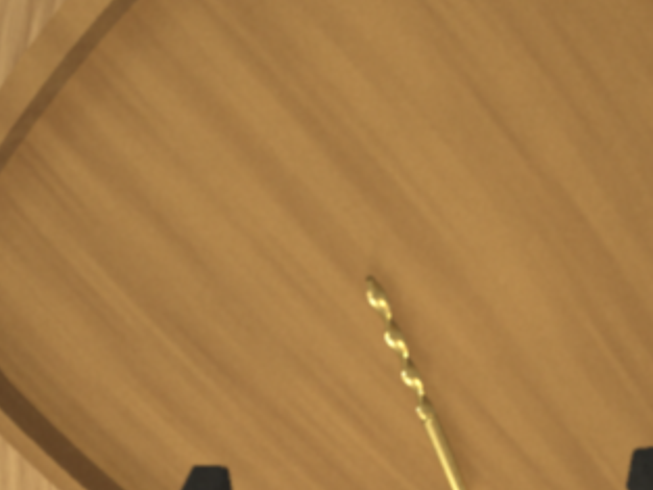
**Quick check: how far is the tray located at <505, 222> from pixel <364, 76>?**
3.8 centimeters

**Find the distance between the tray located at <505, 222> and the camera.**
10.9 centimeters

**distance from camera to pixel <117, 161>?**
11.5 centimeters

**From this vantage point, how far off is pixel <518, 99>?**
10.2 centimeters

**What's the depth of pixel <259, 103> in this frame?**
10.8 centimeters

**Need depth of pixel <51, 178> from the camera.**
11.8 centimeters

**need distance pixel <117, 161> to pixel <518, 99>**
7.8 centimeters

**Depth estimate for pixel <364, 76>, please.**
10.5 centimeters

